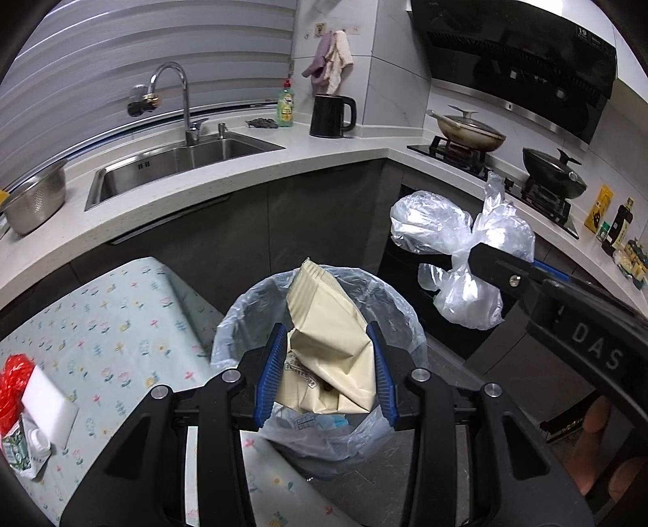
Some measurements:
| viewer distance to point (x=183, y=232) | 48 centimeters |
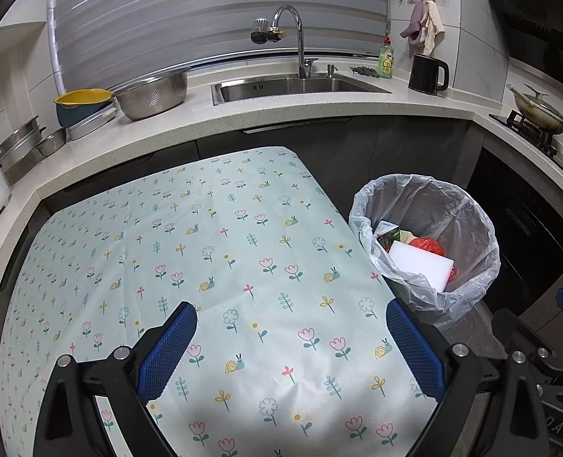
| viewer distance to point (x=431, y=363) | 6 centimeters |
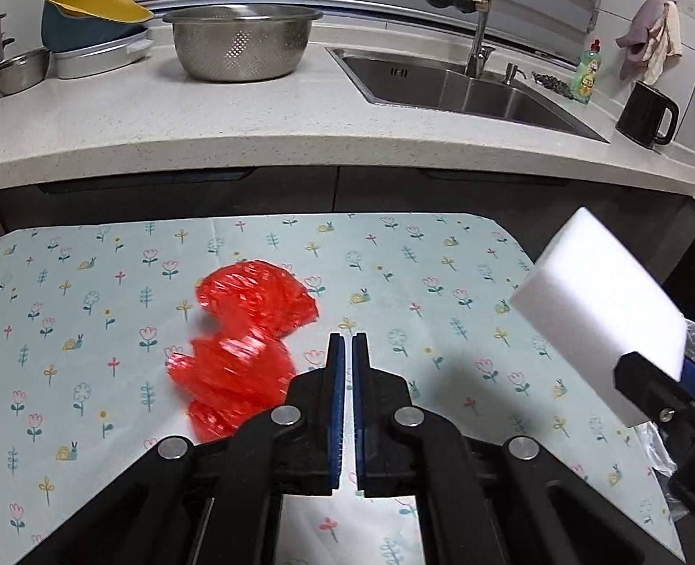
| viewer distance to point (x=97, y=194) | 36 centimeters |
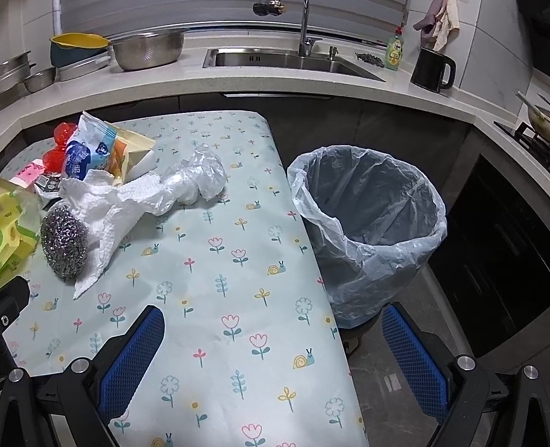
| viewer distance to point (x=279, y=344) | 22 centimeters |
